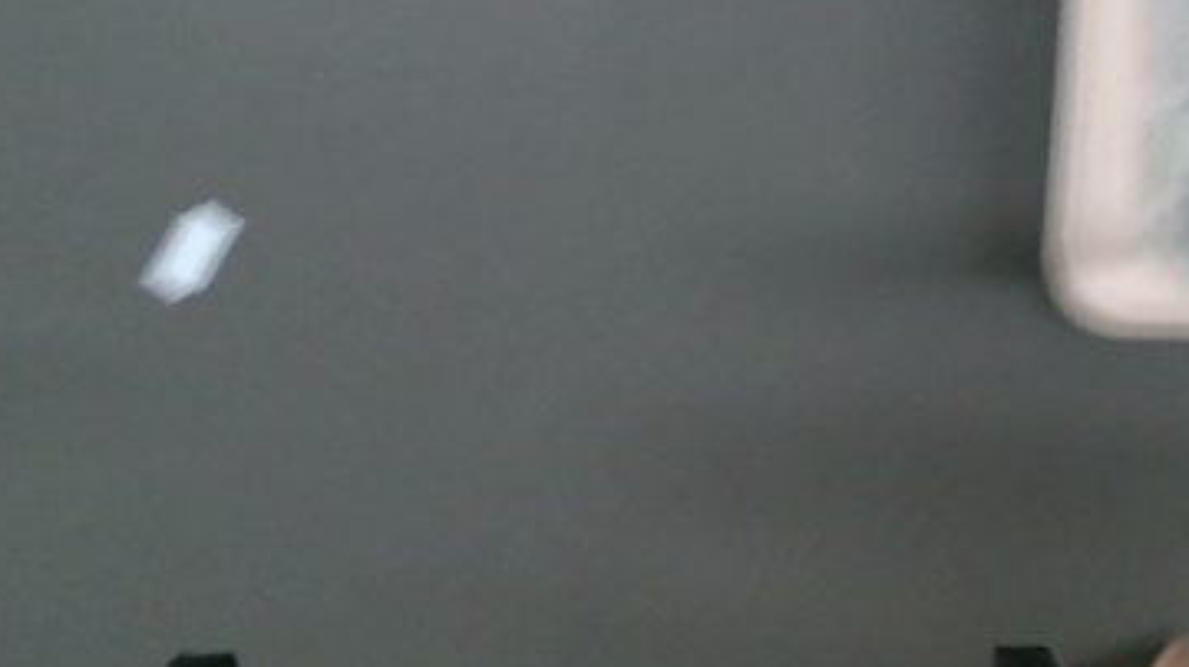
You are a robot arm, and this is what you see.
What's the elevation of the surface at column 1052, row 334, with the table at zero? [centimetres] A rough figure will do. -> 0
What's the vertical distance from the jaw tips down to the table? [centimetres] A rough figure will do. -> 37
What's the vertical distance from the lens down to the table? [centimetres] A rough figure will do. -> 52
